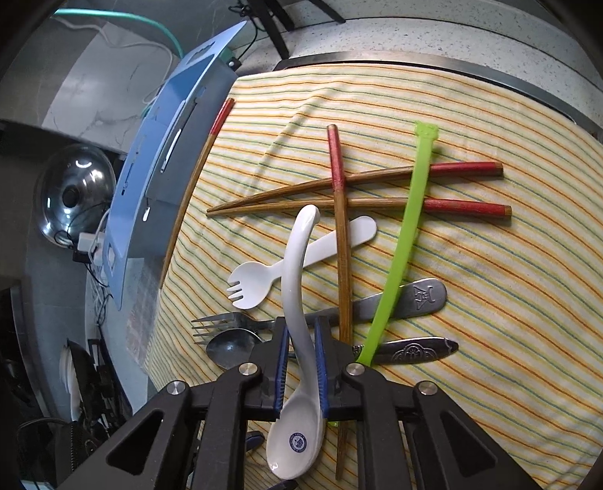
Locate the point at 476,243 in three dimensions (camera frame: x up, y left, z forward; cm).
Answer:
(0.3, -8.4, 9.1)

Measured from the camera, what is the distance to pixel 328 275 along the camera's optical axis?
5.15 inches

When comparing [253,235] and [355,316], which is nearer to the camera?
[355,316]

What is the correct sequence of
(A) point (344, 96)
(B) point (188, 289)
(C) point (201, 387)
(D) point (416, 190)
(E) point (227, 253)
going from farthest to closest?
1. (B) point (188, 289)
2. (E) point (227, 253)
3. (A) point (344, 96)
4. (D) point (416, 190)
5. (C) point (201, 387)

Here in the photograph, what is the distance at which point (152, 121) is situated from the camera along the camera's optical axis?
28.9cm

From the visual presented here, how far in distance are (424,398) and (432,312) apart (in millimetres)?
50

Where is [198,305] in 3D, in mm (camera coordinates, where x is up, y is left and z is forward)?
(-52, 90, 188)

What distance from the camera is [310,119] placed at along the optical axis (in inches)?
6.19

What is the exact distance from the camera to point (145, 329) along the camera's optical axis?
29.3 centimetres

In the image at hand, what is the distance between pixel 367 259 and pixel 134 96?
0.632 m

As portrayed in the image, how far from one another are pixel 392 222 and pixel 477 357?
3.23 inches

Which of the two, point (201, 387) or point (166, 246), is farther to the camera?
point (166, 246)

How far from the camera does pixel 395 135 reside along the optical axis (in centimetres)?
12.2

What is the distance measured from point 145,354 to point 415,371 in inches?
15.08

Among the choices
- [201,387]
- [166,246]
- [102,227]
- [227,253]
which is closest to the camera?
[201,387]

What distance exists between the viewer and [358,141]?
0.440 feet

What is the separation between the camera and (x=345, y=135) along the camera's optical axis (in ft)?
0.457

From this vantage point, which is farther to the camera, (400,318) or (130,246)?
(130,246)

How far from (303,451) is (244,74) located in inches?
17.57

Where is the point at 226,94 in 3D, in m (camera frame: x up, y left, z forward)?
(0.175, 0.085, 0.222)

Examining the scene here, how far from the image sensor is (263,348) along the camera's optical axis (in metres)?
0.092

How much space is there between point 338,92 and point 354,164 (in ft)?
0.221

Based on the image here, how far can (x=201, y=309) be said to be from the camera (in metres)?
0.185
